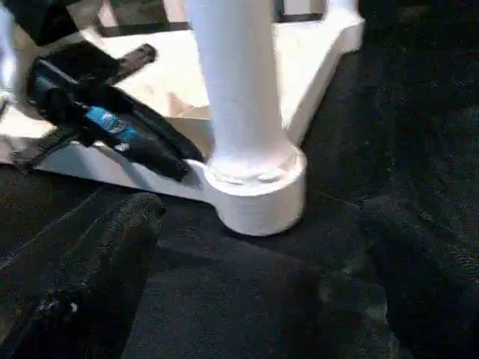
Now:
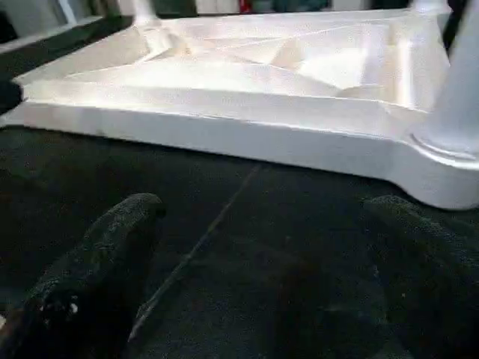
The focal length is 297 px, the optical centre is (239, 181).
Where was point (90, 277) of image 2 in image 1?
on the gripper
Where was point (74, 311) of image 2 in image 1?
on the gripper
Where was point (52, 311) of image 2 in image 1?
on the gripper
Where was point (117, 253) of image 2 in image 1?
on the gripper
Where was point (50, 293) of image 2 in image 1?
on the gripper
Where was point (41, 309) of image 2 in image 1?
on the gripper
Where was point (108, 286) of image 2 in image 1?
on the gripper
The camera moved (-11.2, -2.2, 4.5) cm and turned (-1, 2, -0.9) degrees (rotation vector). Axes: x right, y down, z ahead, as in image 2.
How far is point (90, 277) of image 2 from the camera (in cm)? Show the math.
Match in image 1: it moves with the camera, so can't triangulate
Estimated depth ~ 6.7 cm
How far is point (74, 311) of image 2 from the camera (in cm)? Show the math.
Match in image 1: it moves with the camera, so can't triangulate
Estimated depth ~ 6.2 cm
